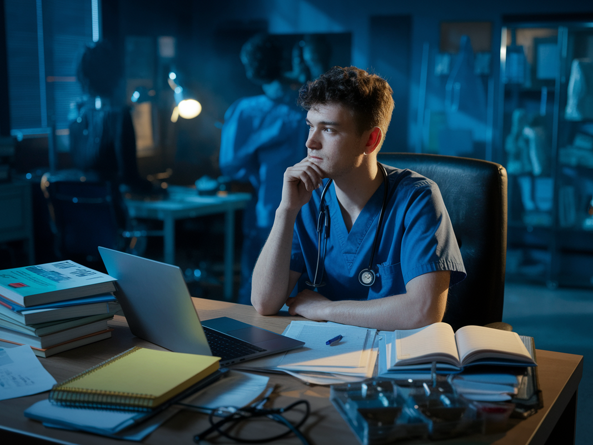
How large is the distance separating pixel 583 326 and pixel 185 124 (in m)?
3.06

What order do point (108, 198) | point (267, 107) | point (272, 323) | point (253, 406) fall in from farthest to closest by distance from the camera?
point (267, 107) > point (108, 198) > point (272, 323) > point (253, 406)

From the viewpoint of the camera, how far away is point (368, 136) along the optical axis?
5.17 feet

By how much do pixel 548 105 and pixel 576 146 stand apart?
14.9 inches

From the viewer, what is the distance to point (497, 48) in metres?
4.29

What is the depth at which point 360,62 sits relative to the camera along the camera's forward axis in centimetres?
450

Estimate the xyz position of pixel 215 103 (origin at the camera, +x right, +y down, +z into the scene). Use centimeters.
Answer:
(-60, -88, 445)

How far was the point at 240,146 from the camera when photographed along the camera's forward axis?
12.7 feet

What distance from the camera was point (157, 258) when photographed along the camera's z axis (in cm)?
411

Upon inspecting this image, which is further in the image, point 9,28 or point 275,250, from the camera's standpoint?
point 9,28

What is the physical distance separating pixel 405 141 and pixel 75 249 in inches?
98.5

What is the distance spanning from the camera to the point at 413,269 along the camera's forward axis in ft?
4.62

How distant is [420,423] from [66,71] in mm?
4256

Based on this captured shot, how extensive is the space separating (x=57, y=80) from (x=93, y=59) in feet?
1.60

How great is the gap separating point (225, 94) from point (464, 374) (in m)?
3.69

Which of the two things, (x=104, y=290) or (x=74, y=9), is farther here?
(x=74, y=9)

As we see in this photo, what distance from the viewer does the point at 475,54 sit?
14.1 ft

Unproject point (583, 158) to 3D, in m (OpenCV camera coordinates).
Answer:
(2.02, -0.45, 4.12)

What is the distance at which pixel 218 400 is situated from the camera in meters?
0.96

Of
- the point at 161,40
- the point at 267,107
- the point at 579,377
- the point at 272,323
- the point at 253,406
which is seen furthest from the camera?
the point at 161,40

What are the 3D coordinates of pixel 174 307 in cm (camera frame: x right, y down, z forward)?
(-22, 15, 109)

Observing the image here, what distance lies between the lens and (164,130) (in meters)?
4.63

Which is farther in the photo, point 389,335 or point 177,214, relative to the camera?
point 177,214
